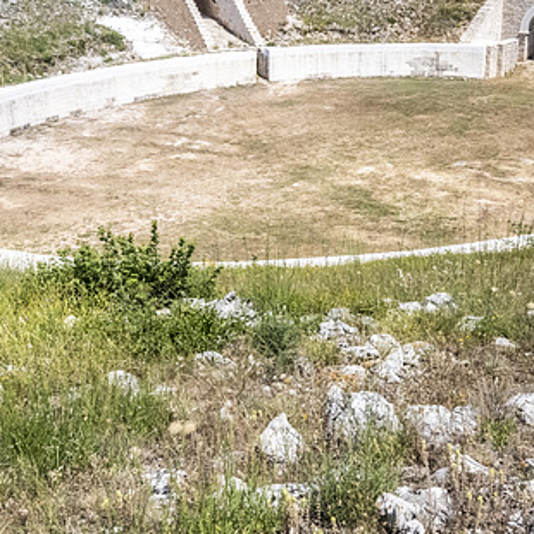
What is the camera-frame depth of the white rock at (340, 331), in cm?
632.0
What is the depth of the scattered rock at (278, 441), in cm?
419.1
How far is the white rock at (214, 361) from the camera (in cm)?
555.5
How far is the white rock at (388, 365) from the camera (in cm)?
537.5
